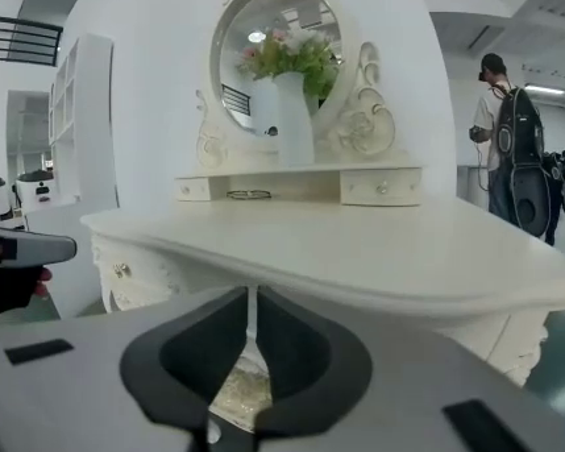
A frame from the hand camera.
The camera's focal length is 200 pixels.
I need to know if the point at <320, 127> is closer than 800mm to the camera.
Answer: Yep
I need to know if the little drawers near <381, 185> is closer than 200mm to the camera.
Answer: Nope
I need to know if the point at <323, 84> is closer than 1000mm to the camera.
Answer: Yep
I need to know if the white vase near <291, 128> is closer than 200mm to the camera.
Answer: Nope
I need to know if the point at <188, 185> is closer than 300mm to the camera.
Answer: Nope
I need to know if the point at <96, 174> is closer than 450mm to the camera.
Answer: Nope
